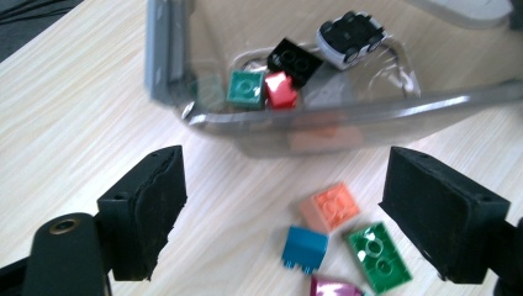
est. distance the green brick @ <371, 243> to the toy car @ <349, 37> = 18cm
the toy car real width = 5cm
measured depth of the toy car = 25cm
